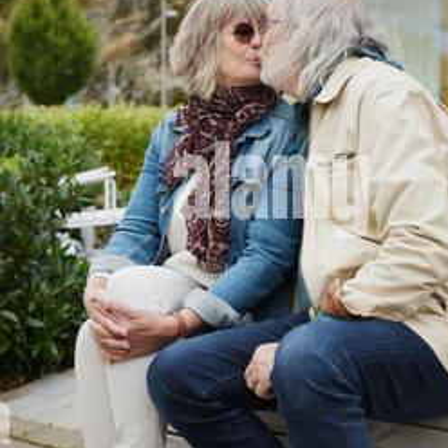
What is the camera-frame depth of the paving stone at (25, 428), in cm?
325.5
